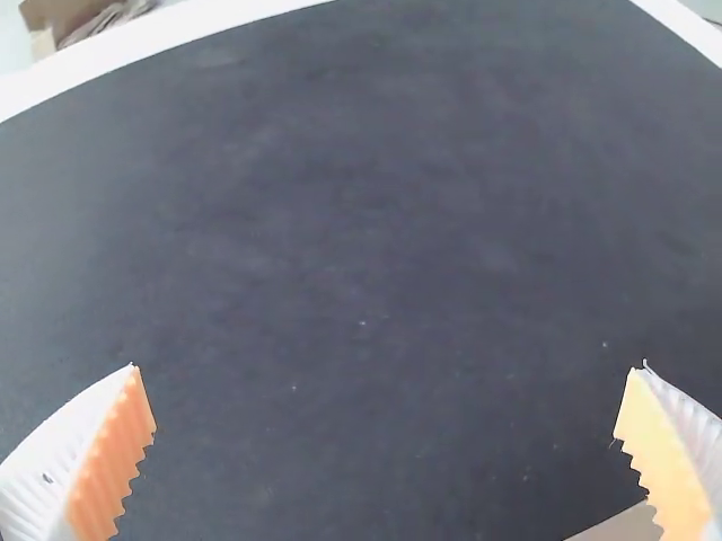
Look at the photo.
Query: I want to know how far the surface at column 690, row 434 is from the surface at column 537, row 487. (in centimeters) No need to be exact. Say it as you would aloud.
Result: twenty-three centimetres
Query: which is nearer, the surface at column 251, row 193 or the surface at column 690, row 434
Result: the surface at column 690, row 434
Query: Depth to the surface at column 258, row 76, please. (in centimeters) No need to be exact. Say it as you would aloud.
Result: fifty-eight centimetres
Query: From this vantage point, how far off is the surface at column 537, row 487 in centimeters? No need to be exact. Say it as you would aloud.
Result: thirty-two centimetres
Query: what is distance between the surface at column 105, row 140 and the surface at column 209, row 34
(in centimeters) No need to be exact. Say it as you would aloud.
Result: twenty centimetres
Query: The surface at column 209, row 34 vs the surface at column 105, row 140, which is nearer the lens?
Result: the surface at column 105, row 140
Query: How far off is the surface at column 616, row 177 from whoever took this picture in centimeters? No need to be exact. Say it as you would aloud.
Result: forty-seven centimetres
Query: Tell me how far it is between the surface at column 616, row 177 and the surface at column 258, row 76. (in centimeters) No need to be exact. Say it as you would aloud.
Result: thirty-five centimetres
